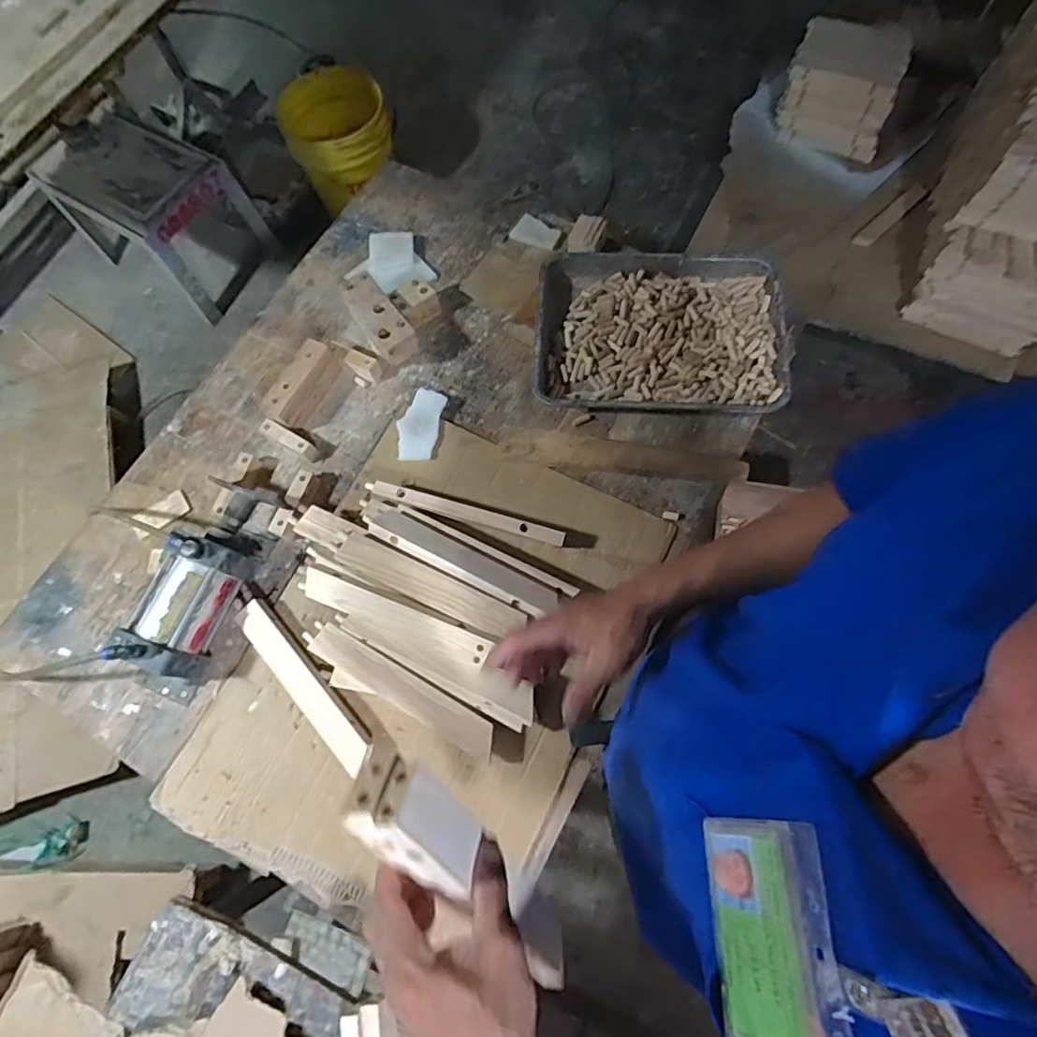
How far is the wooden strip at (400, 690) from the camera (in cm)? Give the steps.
Opposite edges: (311, 638), (490, 751)
Real size ≈ 28.3 cm
Size in pixels = √((490 − 311)² + (751 − 638)²) = 212 px
Focal length ≈ 570 px
Distance = focal length × real size ÷ size in pixels = 570 × 28.3 ÷ 212 = 76.1 cm
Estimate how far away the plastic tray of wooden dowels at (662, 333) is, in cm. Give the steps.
Opposite edges: (536, 328), (792, 340)
Real size ≈ 41.5 cm
Size in pixels = √((792 − 536)² + (340 − 328)²) = 256 px
Distance = focal length × real size ÷ size in pixels = 570 × 41.5 ÷ 256 = 92.4 cm
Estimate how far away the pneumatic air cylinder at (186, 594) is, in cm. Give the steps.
Opposite edges: (271, 495), (157, 690)
Real size ≈ 32.0 cm
Size in pixels = √((271 − 157)² + (690 − 495)²) = 226 px
Distance = focal length × real size ÷ size in pixels = 570 × 32.0 ÷ 226 = 80.7 cm
